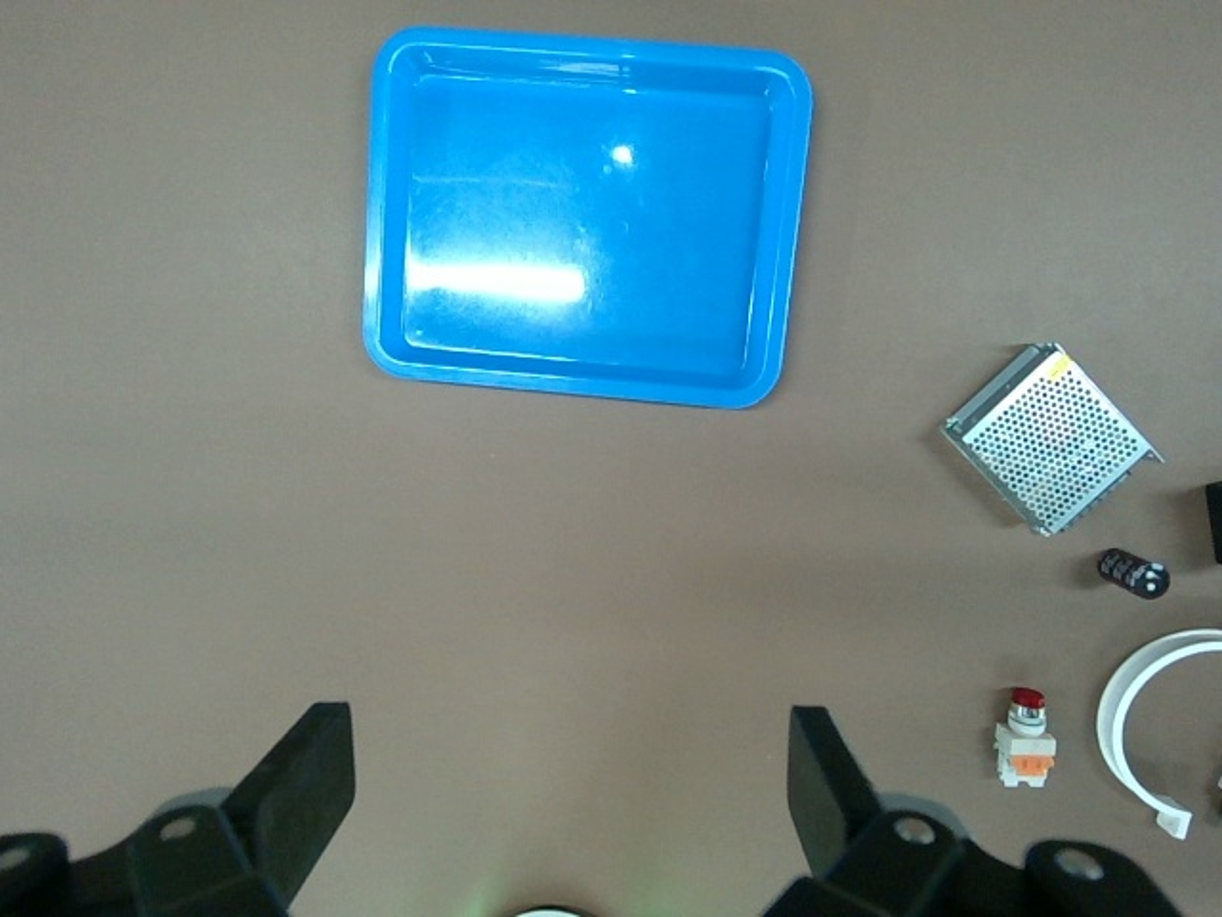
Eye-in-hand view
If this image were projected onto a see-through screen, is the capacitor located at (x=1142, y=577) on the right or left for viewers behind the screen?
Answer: Left.
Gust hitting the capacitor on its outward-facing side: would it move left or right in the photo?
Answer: Left.
